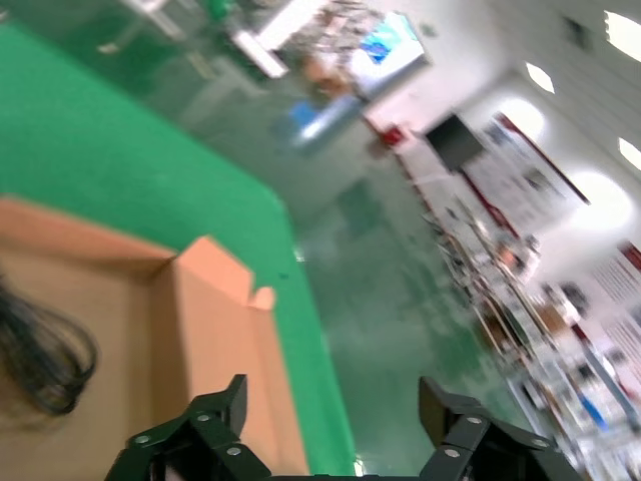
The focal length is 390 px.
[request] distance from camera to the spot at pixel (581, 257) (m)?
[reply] Approximately 4.954 m.
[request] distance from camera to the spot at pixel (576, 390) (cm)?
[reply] About 403.9 cm from the camera.
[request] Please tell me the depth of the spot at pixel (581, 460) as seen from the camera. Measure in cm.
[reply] It's about 377.0 cm away.
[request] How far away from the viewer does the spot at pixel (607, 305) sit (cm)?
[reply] Looks like 455.2 cm.
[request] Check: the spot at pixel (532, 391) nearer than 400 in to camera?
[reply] Yep
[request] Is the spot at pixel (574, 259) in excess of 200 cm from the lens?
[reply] Yep
